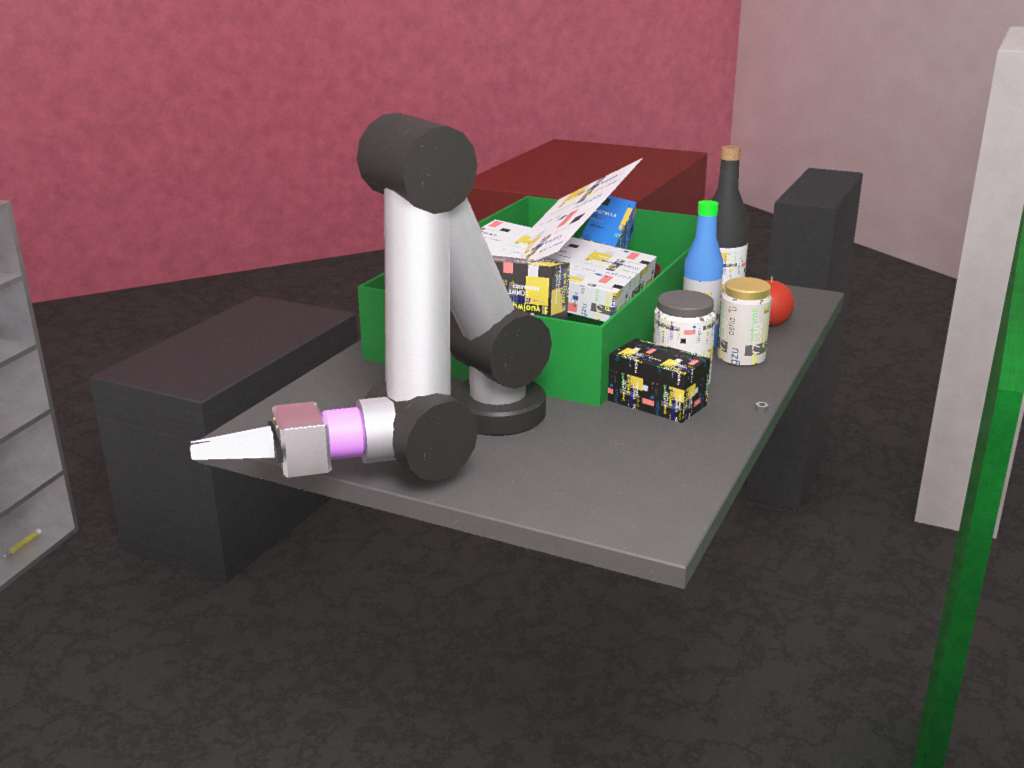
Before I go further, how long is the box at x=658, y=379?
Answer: 0.14 m
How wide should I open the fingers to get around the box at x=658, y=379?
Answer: 0.10 m
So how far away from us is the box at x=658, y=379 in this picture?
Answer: 1.44 m
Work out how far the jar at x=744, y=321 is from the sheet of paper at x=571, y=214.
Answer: 0.36 m
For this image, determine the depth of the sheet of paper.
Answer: 1.76 m
